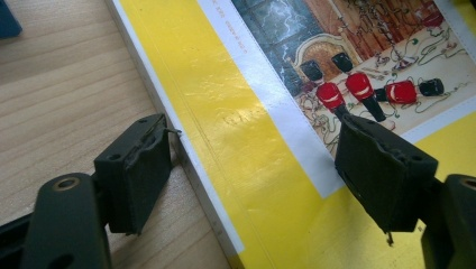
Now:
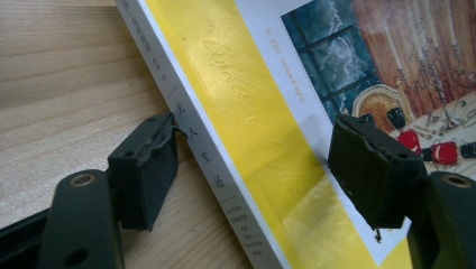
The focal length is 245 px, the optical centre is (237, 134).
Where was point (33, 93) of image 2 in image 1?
[55, 62]
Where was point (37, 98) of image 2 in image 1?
[59, 65]
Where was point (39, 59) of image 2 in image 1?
[60, 37]
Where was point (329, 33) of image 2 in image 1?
out of view
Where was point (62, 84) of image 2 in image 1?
[77, 53]
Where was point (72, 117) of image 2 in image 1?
[85, 77]
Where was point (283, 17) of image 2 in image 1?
out of view
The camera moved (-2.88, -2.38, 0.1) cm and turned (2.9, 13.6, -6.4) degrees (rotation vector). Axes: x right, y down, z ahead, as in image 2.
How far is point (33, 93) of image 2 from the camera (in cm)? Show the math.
In image 1: (55, 62)
Lens distortion: small
Without the rotation = (55, 62) rotated by (-2.9, -13.6, 6.4) degrees = (-40, 32)
Disparity in x = -40 - 33 = -73 px
Pixels from centre = -40 - 237 = -277 px
Depth = (focal length * move right - pixels from centre * move ahead) / disparity = (245 * (-2.88) - (-277) * 0.1) / (-73) = (-705.6 - (-27.7)) / (-73) = -677.9 / (-73) = 9.3 cm
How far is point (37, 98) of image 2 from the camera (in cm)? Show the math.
In image 1: (59, 65)
Lens distortion: small
Without the rotation = (59, 65) rotated by (-2.9, -13.6, 6.4) degrees = (-35, 36)
Disparity in x = -35 - 37 = -72 px
Pixels from centre = -35 - 237 = -272 px
Depth = (focal length * move right - pixels from centre * move ahead) / disparity = (245 * (-2.88) - (-272) * 0.1) / (-72) = (-705.6 - (-27.2)) / (-72) = -678.4 / (-72) = 9.4 cm
